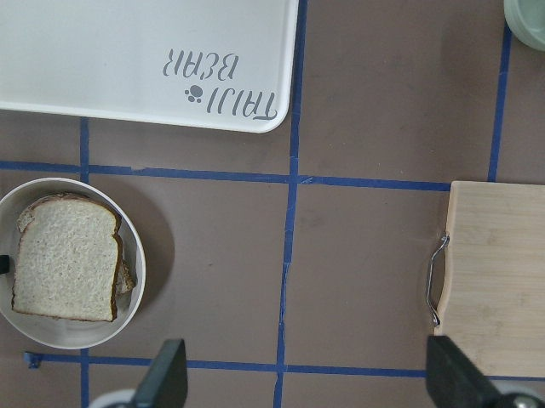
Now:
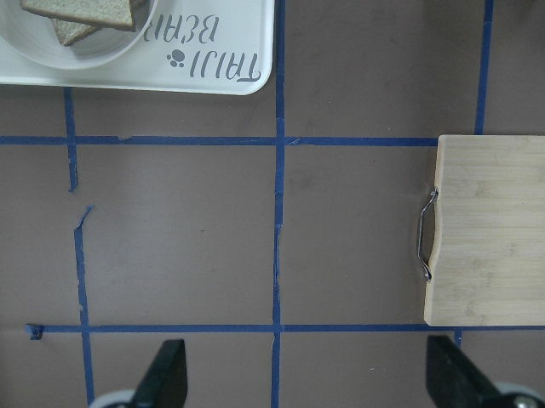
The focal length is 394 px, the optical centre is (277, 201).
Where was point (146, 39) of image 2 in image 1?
[166, 74]
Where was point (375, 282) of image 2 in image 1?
[382, 325]
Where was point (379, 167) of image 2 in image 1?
[391, 210]
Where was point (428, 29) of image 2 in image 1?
[445, 76]
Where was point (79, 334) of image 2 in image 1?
[78, 364]
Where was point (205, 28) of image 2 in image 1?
[224, 66]
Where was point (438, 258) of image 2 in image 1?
[448, 304]
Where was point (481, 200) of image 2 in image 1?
[493, 247]
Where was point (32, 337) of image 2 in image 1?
[30, 366]
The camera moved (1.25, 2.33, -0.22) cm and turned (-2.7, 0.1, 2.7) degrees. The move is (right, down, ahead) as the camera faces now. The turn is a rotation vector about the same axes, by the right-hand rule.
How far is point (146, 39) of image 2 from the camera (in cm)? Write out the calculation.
In image 1: (166, 74)
Lens distortion: small
Without the rotation = (166, 74) rotated by (2.7, -0.1, -2.7) degrees = (157, 59)
Shift in y = 59 − 39 = 20 px
Pixels from centre = 59 − 201 = -142 px
Depth = (focal length × move down − pixels from centre × move ahead) ÷ shift = (394 × 2.33 − (-142) × (-0.22)) ÷ 20 = (918.02 − 31.24) ÷ 20 = 886.78 ÷ 20 = 44.3 cm
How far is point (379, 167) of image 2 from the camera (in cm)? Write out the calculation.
In image 1: (391, 210)
Lens distortion: small
Without the rotation = (391, 210) rotated by (2.7, -0.1, -2.7) degrees = (390, 186)
Shift in y = 186 − 167 = 19 px
Pixels from centre = 186 − 201 = -15 px
Depth = (focal length × move down − pixels from centre × move ahead) ÷ shift = (394 × 2.33 − (-15) × (-0.22)) ÷ 19 = (918.02 − 3.3) ÷ 19 = 914.72 ÷ 19 = 48.1 cm
